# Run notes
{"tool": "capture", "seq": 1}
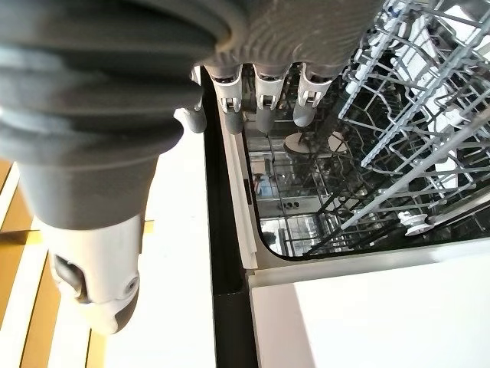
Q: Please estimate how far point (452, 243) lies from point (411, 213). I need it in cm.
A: 4.8
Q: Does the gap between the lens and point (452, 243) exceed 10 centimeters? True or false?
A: True
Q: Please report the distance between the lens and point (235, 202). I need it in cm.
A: 21.8
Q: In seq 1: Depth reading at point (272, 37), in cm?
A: 7.0
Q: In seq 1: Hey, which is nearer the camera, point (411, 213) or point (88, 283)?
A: point (88, 283)
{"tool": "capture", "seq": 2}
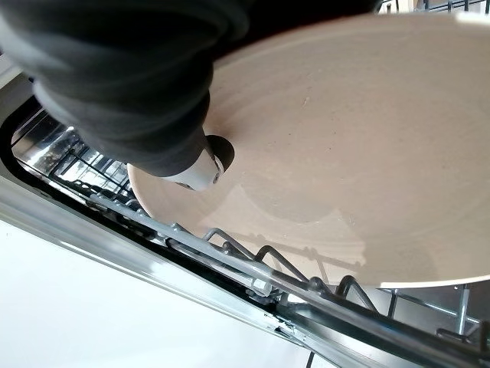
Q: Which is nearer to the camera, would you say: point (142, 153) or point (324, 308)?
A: point (142, 153)
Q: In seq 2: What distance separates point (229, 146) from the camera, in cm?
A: 13.1
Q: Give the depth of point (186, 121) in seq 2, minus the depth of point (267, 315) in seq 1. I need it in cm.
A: -8.4
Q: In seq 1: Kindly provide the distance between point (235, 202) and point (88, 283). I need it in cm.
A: 15.8
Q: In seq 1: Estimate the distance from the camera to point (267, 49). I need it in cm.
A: 7.5
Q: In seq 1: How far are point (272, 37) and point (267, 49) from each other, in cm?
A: 0.5
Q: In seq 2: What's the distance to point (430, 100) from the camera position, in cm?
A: 9.1
